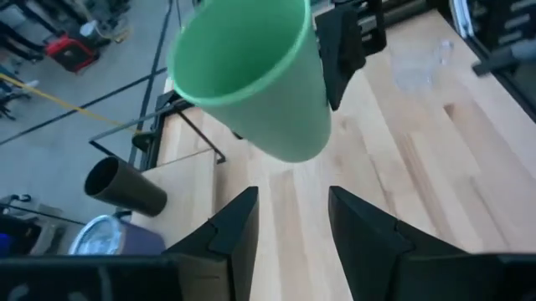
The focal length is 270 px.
Operator: How far must I translate sideways so my jaws align with the black mug (centimetres)?
Robot: Left 25.7 cm.
Operator: Distance from the jaw tips to the black mug along the approach axis (centimetres)?
Robot: 29.6 cm.
